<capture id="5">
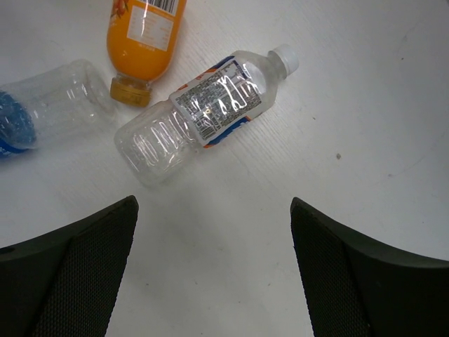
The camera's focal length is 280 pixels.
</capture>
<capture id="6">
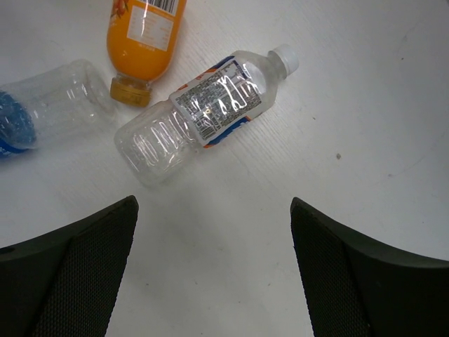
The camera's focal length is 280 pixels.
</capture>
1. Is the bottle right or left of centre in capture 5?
left
